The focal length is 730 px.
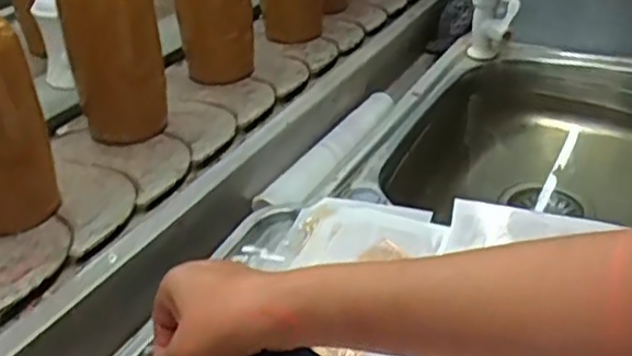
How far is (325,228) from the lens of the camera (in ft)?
2.041

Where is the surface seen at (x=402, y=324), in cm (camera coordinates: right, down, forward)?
(4.5, 7.7, 37.8)

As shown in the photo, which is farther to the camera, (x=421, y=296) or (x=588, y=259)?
(x=421, y=296)

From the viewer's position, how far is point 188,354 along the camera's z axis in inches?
17.06

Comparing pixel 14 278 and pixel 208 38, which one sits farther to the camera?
pixel 208 38

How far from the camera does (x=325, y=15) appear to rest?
104.2 centimetres

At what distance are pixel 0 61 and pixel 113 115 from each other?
177mm

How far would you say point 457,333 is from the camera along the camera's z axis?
0.369m

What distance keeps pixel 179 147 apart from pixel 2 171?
0.549 ft

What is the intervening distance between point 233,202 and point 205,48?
251mm

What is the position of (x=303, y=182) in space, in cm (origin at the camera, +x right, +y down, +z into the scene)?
(-1.1, 0.4, 71.1)

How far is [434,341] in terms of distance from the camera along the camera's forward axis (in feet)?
1.233

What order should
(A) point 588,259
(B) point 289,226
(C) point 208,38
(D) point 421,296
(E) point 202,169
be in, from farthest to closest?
(C) point 208,38 > (E) point 202,169 > (B) point 289,226 > (D) point 421,296 > (A) point 588,259

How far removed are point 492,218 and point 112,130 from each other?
0.400 meters

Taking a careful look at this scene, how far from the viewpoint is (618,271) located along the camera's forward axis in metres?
0.323

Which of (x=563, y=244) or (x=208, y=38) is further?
(x=208, y=38)

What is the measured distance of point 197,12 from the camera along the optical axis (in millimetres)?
858

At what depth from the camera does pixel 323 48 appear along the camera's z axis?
0.945 m

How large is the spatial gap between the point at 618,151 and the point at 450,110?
0.238 metres

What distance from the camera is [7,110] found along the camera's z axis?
0.604m

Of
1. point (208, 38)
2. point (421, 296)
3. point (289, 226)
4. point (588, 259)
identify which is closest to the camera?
point (588, 259)

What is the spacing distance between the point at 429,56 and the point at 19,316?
70.5cm

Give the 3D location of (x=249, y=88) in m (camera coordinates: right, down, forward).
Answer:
(-0.076, -0.104, 0.858)
